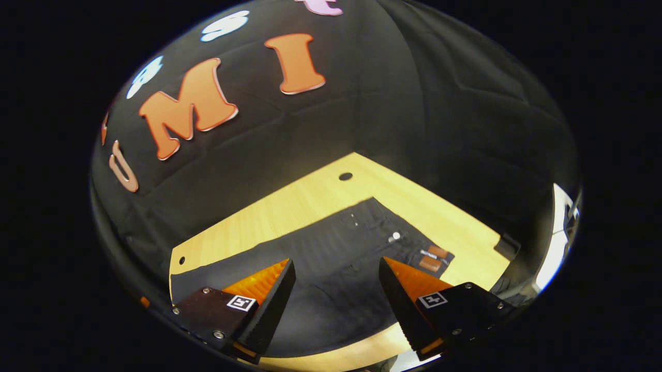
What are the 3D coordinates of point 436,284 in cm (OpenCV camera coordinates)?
(7.0, 7.2, 7.8)

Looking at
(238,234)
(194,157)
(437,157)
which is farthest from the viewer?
(437,157)

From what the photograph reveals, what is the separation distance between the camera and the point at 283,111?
0.484 m

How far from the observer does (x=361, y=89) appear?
558 millimetres

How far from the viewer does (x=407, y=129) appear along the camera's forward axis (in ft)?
2.319

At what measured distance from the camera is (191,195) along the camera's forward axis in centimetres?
46.7

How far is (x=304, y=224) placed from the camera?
18.78 inches

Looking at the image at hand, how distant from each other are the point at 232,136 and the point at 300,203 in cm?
35.3

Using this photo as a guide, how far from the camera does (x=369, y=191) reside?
533 mm

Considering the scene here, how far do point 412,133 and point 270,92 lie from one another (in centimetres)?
66.0

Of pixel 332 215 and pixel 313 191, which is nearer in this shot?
pixel 332 215

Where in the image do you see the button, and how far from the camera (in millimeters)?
(395,236), 348 millimeters

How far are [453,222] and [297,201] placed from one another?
1.675 feet

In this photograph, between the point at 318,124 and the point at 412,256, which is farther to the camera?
the point at 318,124

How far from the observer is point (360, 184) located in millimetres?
579

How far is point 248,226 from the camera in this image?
0.536 metres

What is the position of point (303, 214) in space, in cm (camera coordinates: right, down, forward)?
(-9.2, 8.9, 51.8)
